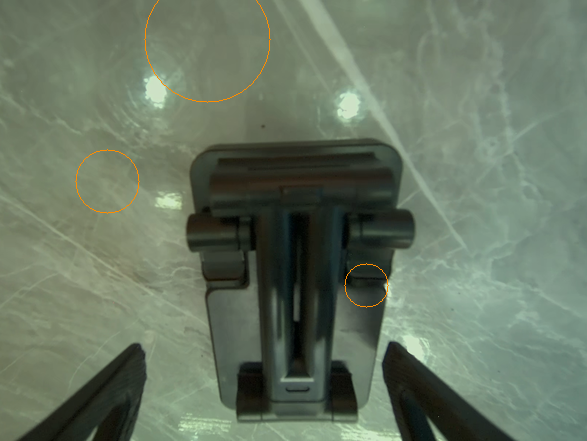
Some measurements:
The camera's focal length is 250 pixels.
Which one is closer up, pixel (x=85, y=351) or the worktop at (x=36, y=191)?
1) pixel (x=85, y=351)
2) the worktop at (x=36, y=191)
2
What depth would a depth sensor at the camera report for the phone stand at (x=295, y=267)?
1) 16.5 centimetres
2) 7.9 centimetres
2
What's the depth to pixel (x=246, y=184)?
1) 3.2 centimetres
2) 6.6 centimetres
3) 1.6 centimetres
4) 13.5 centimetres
2
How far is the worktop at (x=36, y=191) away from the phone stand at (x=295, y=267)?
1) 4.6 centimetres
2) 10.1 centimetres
2
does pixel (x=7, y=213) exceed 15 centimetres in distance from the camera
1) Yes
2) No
2
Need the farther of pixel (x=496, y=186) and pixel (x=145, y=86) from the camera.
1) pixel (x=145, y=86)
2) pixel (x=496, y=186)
2
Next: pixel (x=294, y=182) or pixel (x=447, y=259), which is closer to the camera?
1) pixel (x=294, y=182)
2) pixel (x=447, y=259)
1
